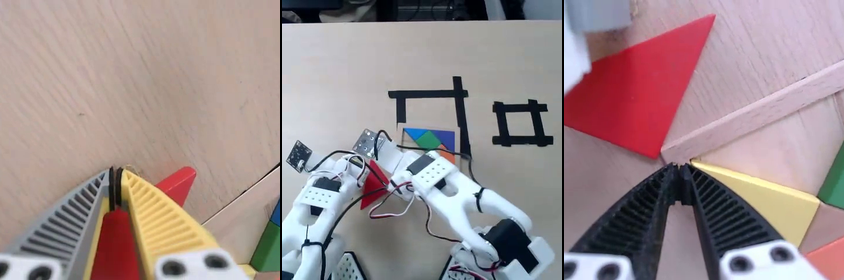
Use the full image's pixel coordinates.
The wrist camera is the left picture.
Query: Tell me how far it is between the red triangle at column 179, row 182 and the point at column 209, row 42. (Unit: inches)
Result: Approx. 2.8 inches.
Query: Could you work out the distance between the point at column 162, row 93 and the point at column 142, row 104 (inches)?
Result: Approx. 0.5 inches.
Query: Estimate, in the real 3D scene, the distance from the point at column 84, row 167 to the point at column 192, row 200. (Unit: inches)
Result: Approx. 2.8 inches.
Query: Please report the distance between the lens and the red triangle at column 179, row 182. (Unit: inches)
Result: Approx. 5.4 inches.
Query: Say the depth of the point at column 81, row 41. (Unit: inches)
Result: Approx. 4.1 inches.
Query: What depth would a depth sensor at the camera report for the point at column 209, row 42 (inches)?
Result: Approx. 5.2 inches.
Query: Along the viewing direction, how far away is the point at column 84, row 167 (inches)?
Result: Approx. 4.7 inches.
